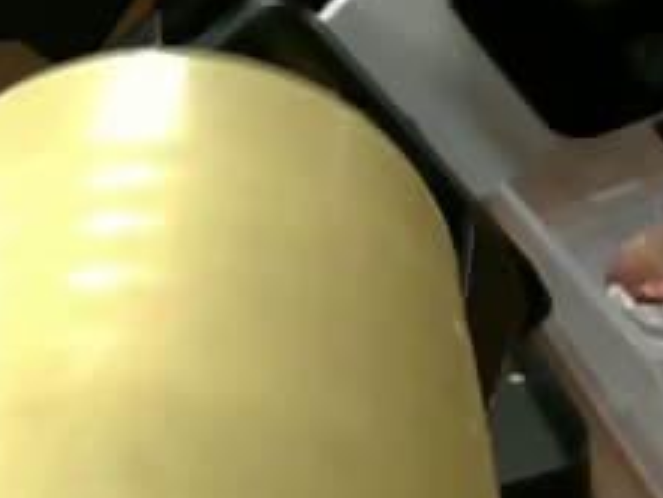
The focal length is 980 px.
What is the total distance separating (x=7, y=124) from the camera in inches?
3.88

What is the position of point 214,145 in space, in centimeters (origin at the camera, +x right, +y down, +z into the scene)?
(-1.2, -1.0, 9.4)

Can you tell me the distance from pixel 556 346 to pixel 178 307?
0.560 m

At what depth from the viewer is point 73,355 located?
76 millimetres

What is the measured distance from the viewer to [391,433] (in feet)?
0.273

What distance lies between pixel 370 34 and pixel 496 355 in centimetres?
6.3

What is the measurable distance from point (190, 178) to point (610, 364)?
46.8 centimetres

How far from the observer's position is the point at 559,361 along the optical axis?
2.028ft

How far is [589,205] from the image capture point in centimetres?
77.5

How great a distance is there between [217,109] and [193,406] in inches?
1.36

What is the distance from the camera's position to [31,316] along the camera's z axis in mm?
79

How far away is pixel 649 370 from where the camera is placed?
17.72 inches

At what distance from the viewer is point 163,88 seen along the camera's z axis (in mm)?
98

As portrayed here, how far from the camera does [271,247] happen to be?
8.8cm

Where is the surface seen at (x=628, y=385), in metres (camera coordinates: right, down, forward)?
(0.138, 0.065, 0.495)

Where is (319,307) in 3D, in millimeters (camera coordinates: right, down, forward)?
(-1, 5, 86)
